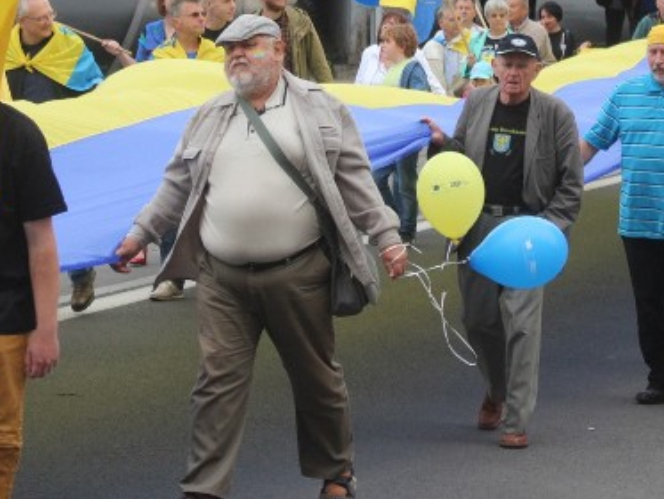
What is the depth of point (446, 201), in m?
9.734
